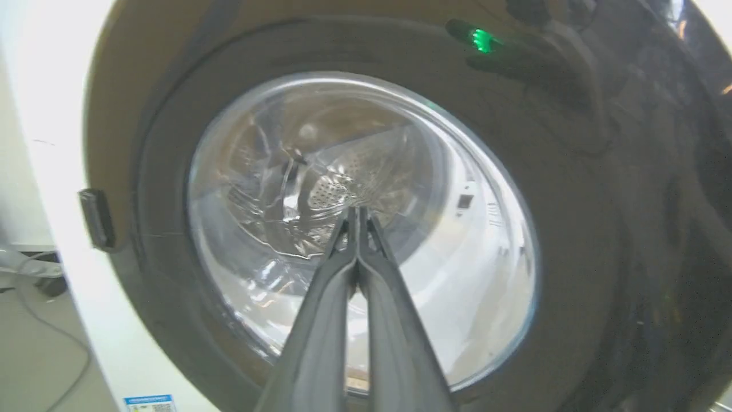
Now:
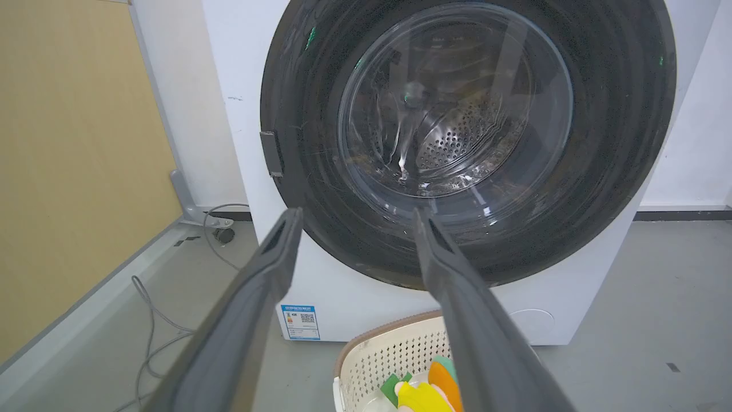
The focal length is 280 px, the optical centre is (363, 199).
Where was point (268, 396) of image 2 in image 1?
out of view
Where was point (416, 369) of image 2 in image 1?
out of view
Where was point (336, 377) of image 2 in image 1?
out of view
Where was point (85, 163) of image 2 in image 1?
out of view
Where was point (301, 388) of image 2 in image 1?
out of view
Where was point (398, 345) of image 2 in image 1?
out of view
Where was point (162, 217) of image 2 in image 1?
out of view
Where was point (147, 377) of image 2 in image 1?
out of view
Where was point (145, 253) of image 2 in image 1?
out of view
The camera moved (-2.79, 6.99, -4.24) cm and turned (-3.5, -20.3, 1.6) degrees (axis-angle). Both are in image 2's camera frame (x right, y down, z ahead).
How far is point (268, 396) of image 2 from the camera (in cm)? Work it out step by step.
In image 1: out of view, so can't triangulate
Depth ≈ 54.0 cm
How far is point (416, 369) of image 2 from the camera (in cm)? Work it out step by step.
In image 1: out of view, so can't triangulate
Depth ≈ 54.0 cm
